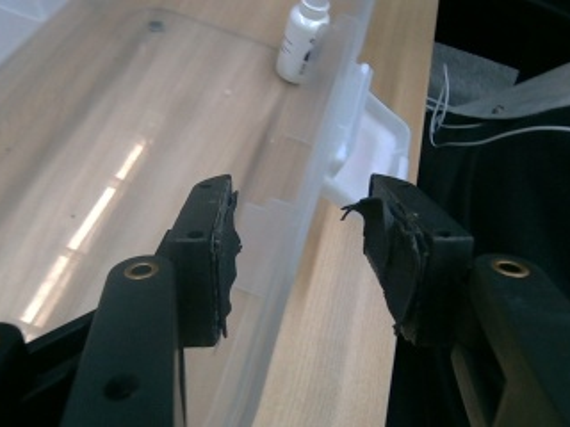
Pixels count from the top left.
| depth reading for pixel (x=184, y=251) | 3 inches |
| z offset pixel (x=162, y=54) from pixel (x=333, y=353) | 3 inches |
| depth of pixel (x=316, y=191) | 6 inches |
